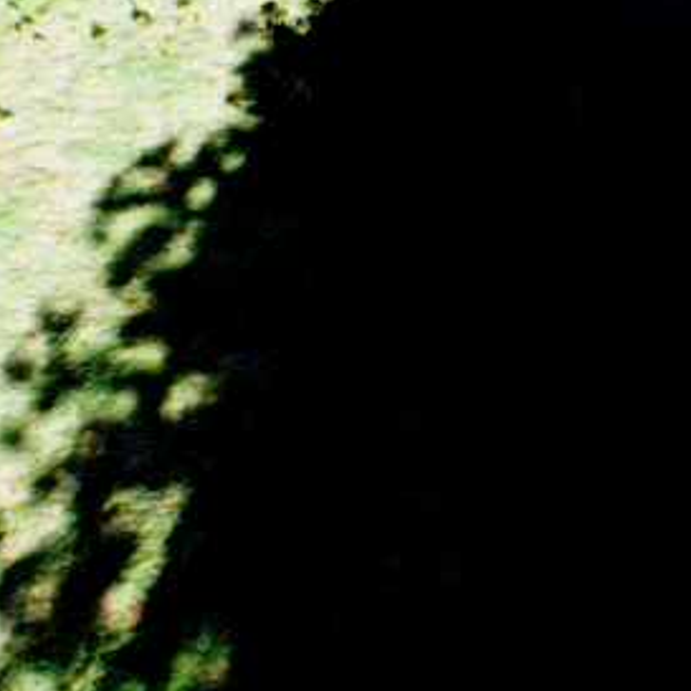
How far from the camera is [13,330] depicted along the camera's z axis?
15.1 feet

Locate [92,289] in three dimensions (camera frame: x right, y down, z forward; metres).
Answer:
(-1.29, -0.32, 4.69)

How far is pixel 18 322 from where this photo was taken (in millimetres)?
4627

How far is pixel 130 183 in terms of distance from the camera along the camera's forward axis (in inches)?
202

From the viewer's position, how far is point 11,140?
5504 mm

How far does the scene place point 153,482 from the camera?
3.96 m

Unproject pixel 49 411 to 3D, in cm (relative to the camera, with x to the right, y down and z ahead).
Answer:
(-136, 30, 428)

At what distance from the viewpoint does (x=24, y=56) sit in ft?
19.7

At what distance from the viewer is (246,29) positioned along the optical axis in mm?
5937

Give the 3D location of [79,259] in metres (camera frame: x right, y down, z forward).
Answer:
(-1.40, -0.50, 4.84)

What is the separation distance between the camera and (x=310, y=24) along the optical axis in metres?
5.89

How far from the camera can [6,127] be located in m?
5.58
